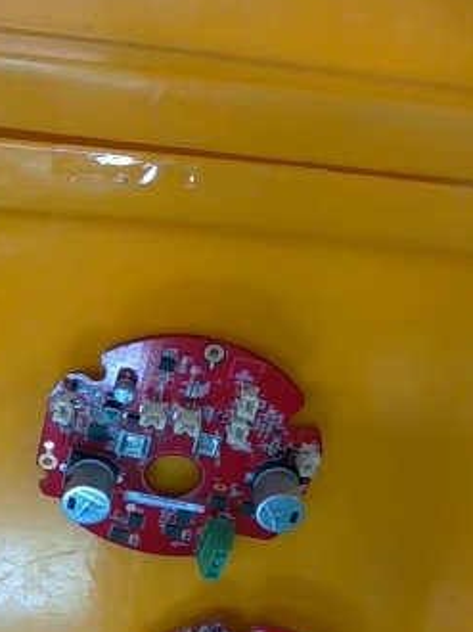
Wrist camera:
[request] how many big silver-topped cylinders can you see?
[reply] Two
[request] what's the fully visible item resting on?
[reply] The red circuit board is resting on a shiny yellow surface.
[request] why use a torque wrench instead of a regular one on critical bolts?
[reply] It lets you tighten to a set torque, so the bolt isn't left loose or over-tightened.
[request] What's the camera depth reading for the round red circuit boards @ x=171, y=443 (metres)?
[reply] approximately 0.245 meters
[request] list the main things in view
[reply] A red circuit board, part of another red one, a yellow surface
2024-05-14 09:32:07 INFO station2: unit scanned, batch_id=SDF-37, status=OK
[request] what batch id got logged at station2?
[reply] The logged batch id is SDF-37.
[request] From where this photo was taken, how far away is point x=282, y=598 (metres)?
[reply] approximately 0.283 meters
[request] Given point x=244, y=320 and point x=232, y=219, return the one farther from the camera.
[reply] point x=244, y=320
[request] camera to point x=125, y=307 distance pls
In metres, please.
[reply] approximately 0.239 meters
